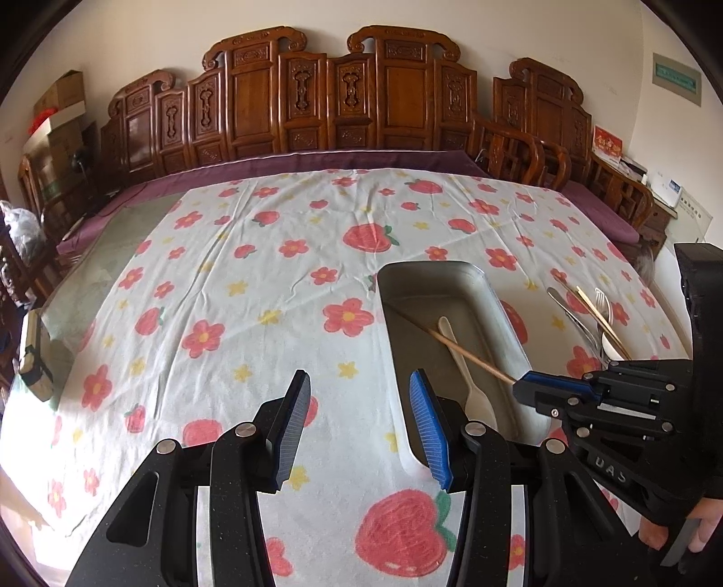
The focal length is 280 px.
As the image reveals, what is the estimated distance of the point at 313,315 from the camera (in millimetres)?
311

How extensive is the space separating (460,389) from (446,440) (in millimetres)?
189

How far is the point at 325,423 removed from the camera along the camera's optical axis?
22.8 cm

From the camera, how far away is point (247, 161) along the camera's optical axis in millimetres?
1033

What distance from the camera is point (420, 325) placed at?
11.70 inches

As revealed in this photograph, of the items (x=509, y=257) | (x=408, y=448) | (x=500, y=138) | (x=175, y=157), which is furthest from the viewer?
(x=175, y=157)

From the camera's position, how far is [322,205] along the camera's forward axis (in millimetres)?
489

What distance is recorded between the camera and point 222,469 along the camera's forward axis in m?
0.059

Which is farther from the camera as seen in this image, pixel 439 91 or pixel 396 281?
pixel 439 91

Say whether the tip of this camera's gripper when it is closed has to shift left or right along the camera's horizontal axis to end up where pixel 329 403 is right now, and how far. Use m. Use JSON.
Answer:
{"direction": "left", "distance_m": 0.028}

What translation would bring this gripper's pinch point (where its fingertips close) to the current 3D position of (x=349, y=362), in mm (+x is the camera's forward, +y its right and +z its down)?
(140, -11, 20)

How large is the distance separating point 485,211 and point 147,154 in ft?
5.325

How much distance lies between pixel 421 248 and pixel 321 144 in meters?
0.997

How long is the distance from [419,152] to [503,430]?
3.858 ft

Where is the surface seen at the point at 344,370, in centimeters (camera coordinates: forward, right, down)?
(26.4, -1.6, 6.1)

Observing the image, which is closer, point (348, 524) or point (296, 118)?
point (348, 524)

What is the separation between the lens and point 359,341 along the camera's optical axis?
11.35 inches

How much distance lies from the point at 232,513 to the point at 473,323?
0.302 m

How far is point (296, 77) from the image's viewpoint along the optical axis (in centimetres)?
90.4

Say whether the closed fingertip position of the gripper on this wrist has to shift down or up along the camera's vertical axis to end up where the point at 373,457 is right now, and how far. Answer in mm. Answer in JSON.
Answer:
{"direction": "down", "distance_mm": 90}

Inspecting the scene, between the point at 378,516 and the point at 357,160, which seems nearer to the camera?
the point at 378,516

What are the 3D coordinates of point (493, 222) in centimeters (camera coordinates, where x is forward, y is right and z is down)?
(46.6, 24.9, -16.0)

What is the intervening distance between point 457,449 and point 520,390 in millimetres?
111

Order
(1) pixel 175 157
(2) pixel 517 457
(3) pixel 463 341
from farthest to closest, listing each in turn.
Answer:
1. (1) pixel 175 157
2. (3) pixel 463 341
3. (2) pixel 517 457

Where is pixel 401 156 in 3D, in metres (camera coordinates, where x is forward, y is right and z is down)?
(1.032, 0.169, -0.633)

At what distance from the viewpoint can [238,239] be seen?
41.8 cm

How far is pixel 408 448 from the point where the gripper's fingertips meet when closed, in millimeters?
75
